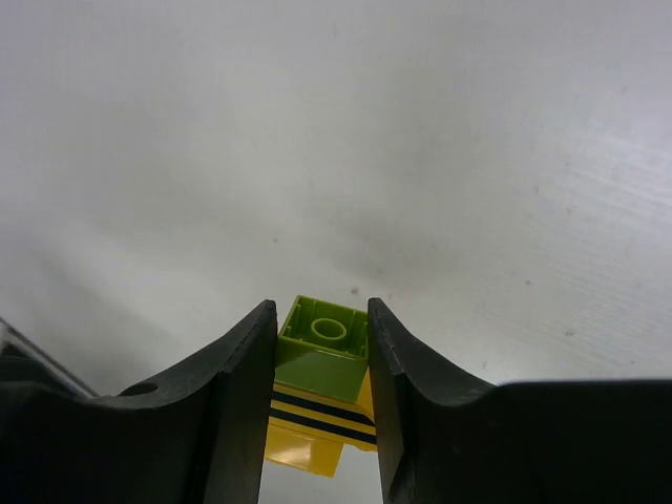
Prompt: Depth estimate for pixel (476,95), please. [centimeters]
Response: ~23.5 centimeters

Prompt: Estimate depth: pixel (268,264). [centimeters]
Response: ~29.9 centimeters

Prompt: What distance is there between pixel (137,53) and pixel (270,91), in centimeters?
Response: ~13.4 centimeters

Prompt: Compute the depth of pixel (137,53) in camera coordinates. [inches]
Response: ~13.1 inches

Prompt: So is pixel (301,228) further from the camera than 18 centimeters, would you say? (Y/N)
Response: Y

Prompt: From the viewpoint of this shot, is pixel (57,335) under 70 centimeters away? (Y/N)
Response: Y

